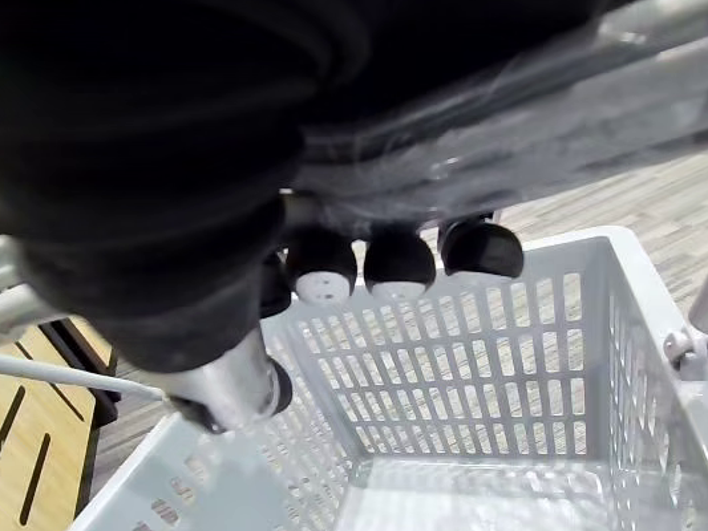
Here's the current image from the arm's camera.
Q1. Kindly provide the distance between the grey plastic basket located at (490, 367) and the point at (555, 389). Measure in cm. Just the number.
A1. 5.0

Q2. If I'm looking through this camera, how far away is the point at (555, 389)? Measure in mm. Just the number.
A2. 322

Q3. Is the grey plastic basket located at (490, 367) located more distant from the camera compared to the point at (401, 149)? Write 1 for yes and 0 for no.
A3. 1

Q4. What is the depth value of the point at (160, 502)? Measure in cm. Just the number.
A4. 20.4

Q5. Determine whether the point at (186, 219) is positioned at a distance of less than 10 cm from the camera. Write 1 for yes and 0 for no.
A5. 1

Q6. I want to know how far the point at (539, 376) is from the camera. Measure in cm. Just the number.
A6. 32.0

